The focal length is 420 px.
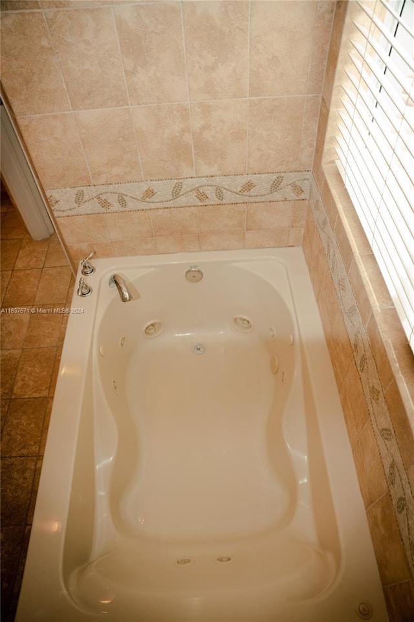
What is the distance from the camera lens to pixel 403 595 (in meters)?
0.97

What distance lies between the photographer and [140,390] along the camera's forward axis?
1992mm

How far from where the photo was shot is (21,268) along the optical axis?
8.68ft

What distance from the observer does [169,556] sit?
141cm

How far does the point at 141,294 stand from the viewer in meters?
2.02

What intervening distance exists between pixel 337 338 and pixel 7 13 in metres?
1.46

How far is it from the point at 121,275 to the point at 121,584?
1.23 metres

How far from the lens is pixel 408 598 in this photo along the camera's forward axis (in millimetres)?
942

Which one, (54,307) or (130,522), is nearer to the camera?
(130,522)

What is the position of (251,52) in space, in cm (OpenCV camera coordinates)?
(15, -85, 138)

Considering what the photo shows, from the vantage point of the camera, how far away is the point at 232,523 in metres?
1.57

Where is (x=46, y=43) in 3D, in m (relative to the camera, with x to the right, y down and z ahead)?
(-0.51, -0.85, 1.33)

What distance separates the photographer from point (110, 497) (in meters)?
1.53

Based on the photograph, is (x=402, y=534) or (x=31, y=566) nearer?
(x=402, y=534)

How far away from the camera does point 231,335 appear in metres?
2.15

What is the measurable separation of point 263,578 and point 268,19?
167 centimetres

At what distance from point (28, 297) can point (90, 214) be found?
935 mm

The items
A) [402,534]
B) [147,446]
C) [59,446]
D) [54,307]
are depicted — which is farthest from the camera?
[54,307]

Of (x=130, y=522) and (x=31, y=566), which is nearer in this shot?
(x=31, y=566)

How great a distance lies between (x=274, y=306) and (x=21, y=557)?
143 centimetres

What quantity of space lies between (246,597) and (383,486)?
470mm

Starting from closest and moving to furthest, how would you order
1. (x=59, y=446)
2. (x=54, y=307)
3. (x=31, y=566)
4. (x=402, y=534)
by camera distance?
(x=402, y=534) < (x=31, y=566) < (x=59, y=446) < (x=54, y=307)

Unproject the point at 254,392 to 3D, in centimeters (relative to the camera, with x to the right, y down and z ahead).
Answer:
(22, 38, 195)
